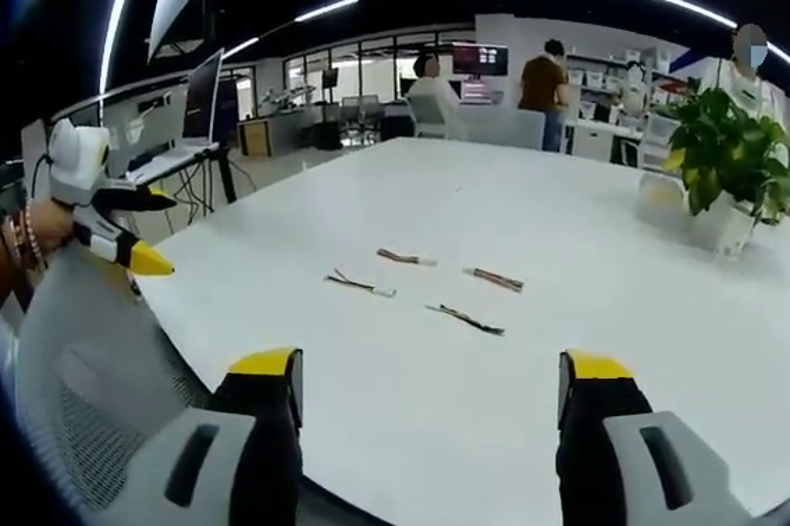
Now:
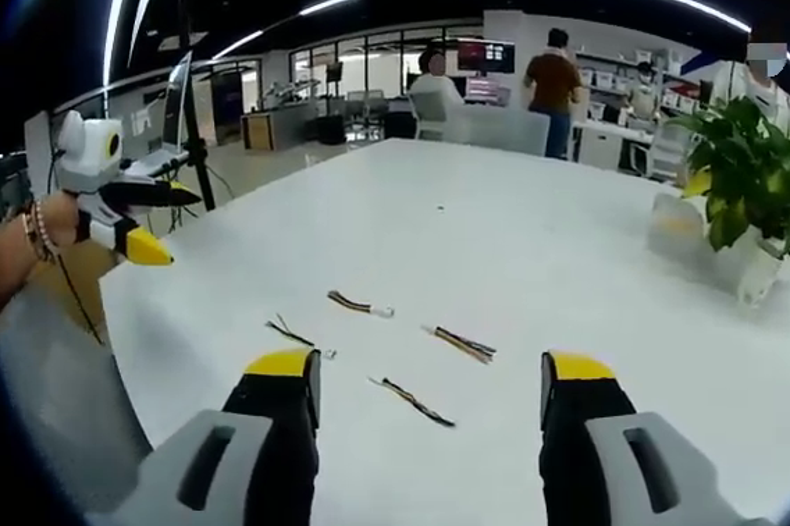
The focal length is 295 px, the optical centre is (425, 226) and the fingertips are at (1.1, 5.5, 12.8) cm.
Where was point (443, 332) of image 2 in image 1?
[481, 272]
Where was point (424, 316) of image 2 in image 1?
[463, 261]
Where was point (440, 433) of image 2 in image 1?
[493, 340]
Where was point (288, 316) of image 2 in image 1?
[344, 269]
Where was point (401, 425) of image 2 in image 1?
[457, 338]
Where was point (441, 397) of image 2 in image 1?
[489, 314]
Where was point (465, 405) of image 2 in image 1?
[508, 320]
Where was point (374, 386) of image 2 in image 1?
[432, 311]
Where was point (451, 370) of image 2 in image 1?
[493, 297]
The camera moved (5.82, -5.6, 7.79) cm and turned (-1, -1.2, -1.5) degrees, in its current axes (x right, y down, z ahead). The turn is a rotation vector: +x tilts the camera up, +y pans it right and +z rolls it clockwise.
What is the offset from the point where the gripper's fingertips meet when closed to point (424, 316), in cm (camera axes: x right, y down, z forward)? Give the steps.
Match in image 1: (463, 261)
Lens distortion: small
With the camera's turn undone = (463, 261) rotated by (1, 1.2, 1.5) degrees = (468, 257)
Shift in y = 257 - 316 = -59 px
Pixels from centre = 257 - 226 = 31 px
Depth = (focal length · move down - pixels from centre · move ahead) / shift = (295 · (-5.6) - 31 · 7.79) / (-59) = (-1652 - 241.49) / (-59) = -1893.49 / (-59) = 32.1 cm
Right of the camera ≈ 0.0 cm
Down from the camera ≈ 10.1 cm
Offset = (right, down, depth) - fingertips = (0.0, 10.1, 32.1) - (1.1, 5.5, 12.8) = (-1.1, 4.6, 19.3) cm
Between the fingers? no
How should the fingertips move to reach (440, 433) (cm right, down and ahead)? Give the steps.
Match in image 1: (493, 340)
Lens distortion: too large to triangulate
Depth by eye ≈ 19.4 cm
Right of the camera ≈ 1.2 cm
Down from the camera ≈ 16.6 cm
Offset = (right, down, depth) - fingertips = (1.2, 16.6, 19.4) - (1.1, 5.5, 12.8) = (0.1, 11.1, 6.6) cm
Between the fingers? no
